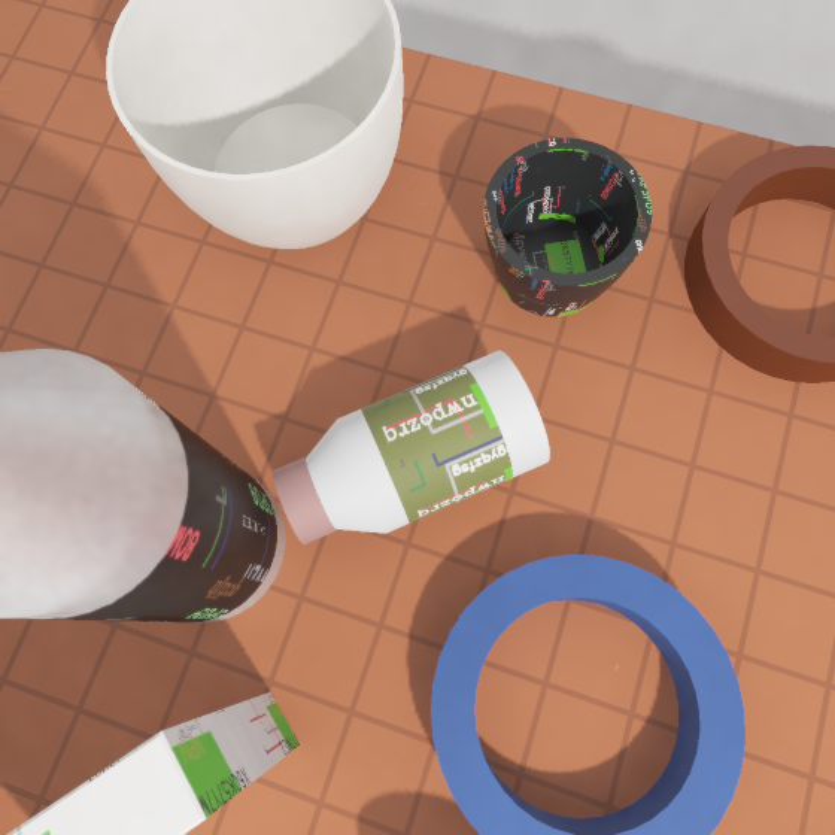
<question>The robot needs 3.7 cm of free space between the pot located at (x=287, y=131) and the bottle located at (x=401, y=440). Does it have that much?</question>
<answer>Yes.</answer>
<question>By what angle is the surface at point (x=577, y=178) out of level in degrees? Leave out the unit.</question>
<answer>81</answer>
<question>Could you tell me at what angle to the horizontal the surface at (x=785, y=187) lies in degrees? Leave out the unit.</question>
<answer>90</answer>
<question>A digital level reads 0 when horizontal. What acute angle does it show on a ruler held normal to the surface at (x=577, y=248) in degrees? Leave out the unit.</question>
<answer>90</answer>
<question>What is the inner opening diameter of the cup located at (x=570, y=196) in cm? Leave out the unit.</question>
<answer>5.3</answer>
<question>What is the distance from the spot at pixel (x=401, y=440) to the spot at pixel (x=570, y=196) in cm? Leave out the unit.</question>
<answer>13.4</answer>
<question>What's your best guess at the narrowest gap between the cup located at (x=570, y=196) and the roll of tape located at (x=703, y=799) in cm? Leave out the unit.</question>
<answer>9.7</answer>
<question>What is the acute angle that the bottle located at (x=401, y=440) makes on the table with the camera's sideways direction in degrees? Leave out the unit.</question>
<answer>23</answer>
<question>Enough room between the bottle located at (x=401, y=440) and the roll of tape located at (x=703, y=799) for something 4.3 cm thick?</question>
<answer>No.</answer>
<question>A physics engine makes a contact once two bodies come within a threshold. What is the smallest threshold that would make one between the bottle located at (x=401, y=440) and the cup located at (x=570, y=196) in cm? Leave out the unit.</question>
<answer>2.7</answer>
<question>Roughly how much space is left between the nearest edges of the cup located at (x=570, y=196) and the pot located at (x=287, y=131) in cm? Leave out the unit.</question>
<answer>4.1</answer>
